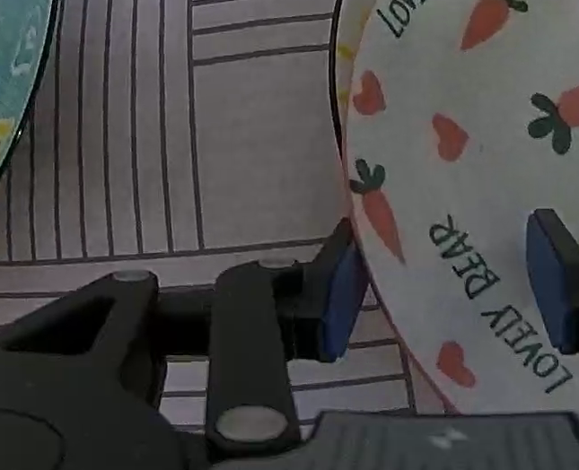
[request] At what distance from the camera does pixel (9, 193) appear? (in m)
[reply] Roughly 0.224m
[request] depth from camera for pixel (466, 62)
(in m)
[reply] Roughly 0.167m
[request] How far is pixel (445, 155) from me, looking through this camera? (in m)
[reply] Roughly 0.162m
